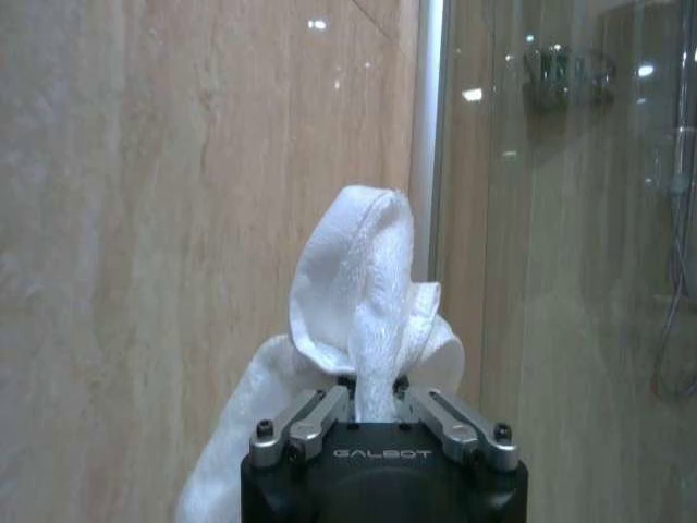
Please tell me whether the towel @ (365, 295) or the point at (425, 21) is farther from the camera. The point at (425, 21)
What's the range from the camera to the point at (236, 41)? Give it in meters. 0.339 meters
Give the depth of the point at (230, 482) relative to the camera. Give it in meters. 0.171 meters
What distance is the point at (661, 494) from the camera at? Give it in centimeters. 40.7 centimeters
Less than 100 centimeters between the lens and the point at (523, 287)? Yep
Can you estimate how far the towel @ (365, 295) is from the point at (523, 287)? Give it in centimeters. 42.2 centimeters
